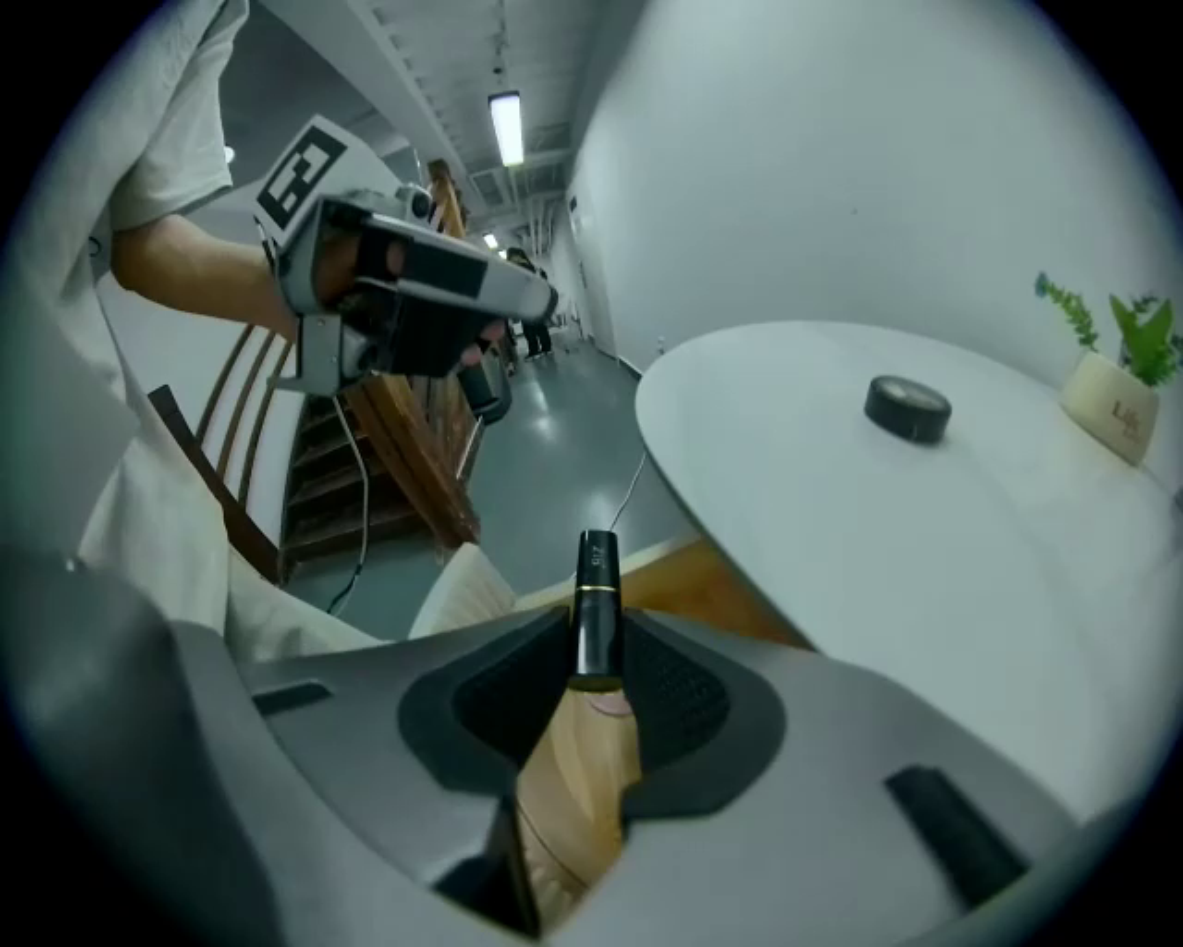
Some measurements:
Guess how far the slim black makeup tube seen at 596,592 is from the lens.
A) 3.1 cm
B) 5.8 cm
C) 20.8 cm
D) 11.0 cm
D
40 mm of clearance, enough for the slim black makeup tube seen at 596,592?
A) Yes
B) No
A
